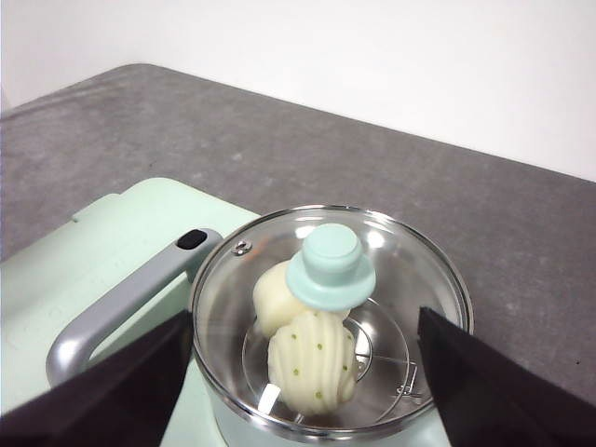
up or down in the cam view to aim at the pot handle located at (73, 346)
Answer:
down
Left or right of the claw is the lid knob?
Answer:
right
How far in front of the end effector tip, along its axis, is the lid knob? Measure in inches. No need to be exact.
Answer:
3
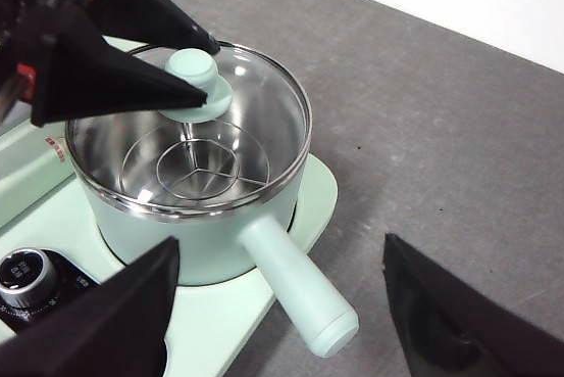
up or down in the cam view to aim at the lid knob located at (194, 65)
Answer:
up
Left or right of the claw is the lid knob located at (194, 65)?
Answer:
left
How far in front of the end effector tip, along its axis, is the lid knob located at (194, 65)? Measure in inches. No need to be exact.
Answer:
6
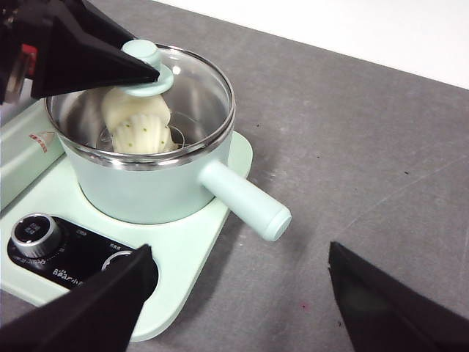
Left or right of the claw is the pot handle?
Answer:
right
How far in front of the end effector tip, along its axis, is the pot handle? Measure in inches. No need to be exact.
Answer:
5
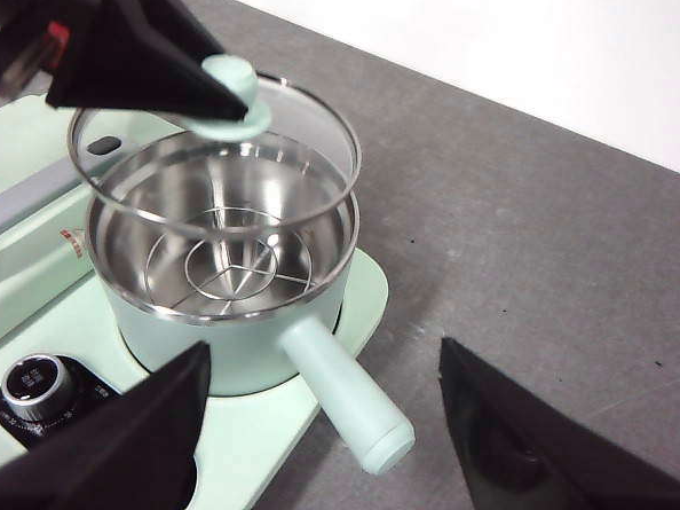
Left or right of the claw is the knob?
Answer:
left
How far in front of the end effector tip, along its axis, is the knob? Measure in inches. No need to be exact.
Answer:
5
